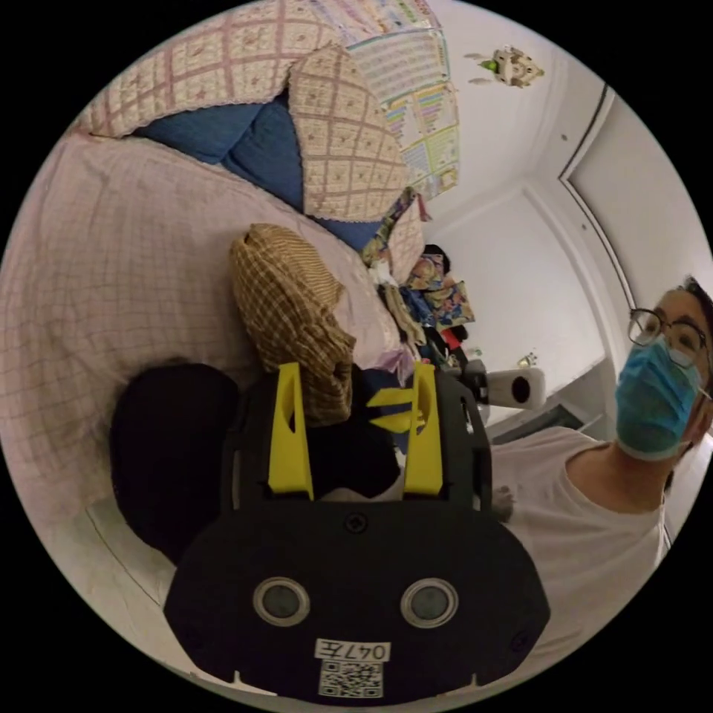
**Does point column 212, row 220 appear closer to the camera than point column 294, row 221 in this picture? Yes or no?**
yes

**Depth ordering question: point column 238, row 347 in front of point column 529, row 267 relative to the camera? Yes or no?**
yes

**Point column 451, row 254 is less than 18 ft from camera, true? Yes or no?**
yes

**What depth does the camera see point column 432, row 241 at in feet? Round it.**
10 ft

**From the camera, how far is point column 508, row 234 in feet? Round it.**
8 ft

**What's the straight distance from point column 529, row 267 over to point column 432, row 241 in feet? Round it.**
5 ft

